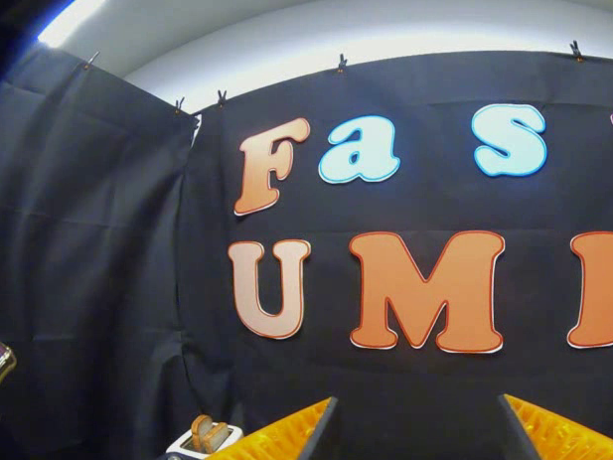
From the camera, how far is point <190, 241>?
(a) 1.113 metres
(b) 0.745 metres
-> (a)
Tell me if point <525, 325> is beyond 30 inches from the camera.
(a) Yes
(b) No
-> (b)
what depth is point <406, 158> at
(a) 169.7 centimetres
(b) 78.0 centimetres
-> (b)
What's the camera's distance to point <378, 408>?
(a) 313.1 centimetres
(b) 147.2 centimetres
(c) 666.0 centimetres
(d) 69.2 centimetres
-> (d)
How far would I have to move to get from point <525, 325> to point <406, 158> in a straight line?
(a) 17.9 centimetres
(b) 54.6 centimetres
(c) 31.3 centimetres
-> (b)
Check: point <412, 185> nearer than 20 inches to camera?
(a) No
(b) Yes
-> (a)
